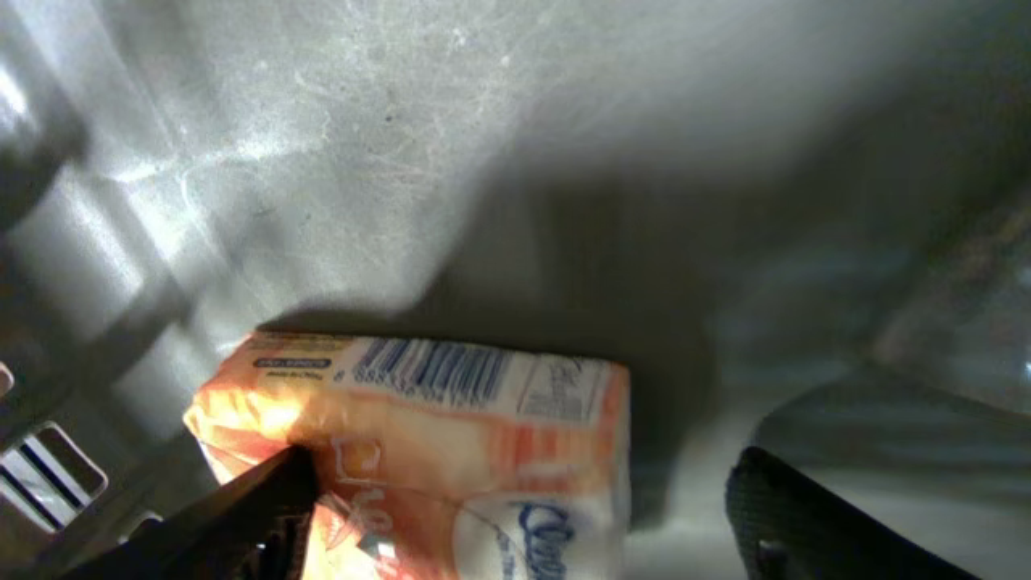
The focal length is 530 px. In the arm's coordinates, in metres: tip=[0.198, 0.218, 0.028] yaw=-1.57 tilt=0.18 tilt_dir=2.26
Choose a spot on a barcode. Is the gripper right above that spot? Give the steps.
Barcode: at (445, 372)
Going straight down, the gripper lands at: (513, 476)
Offset right in the picture ≈ -0.013 m
Offset up in the picture ≈ 0.021 m
Picture right, in the arm's axes = (cos(yaw), sin(yaw)) = (cos(-1.57), sin(-1.57)) = (0.001, -1.000)
Picture up, in the arm's axes = (-sin(yaw), cos(yaw)) = (1.000, 0.001)
Move = offset right × picture right + offset up × picture up = -0.013 × (0.001, -1.000) + 0.021 × (1.000, 0.001) = (0.021, 0.013) m
New position = tip + move = (0.198, 0.218) + (0.021, 0.013) = (0.219, 0.231) m
Length of the move = √(0.021² + 0.013²) = 0.025 m
Lined up (within 0.02 m)? 0.025 ≥ 0.02, so no
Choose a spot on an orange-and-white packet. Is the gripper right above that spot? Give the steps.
Orange-and-white packet: at (463, 435)
Going straight down, the gripper lands at: (513, 476)
Offset right in the picture ≈ -0.007 m
Offset up in the picture ≈ 0.019 m
Picture right, in the arm's axes = (cos(yaw), sin(yaw)) = (cos(-1.57), sin(-1.57)) = (0.001, -1.000)
Picture up, in the arm's axes = (-sin(yaw), cos(yaw)) = (1.000, 0.001)
Move = offset right × picture right + offset up × picture up = -0.007 × (0.001, -1.000) + 0.019 × (1.000, 0.001) = (0.019, 0.007) m
New position = tip + move = (0.198, 0.218) + (0.019, 0.007) = (0.217, 0.225) m
Length of the move = √(0.019² + 0.007²) = 0.02025 m
Lined up (within 0.02 m)? 0.02025 ≥ 0.02, so no
